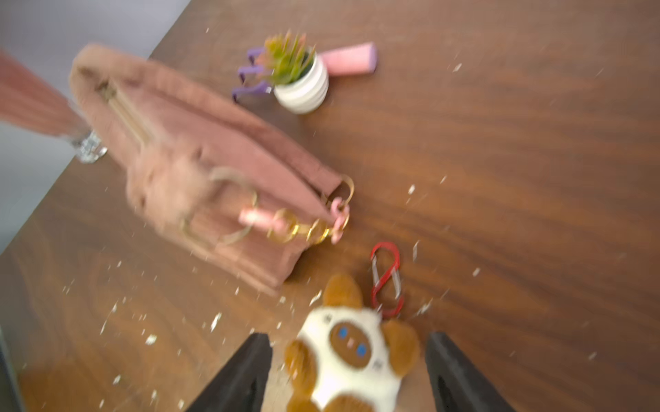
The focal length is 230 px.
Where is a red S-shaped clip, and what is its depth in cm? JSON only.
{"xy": [393, 272], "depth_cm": 19.1}
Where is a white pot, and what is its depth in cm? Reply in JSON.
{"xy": [301, 96], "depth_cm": 26.6}
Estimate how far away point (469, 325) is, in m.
0.158
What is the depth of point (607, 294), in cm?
13.8
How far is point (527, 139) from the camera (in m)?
0.193
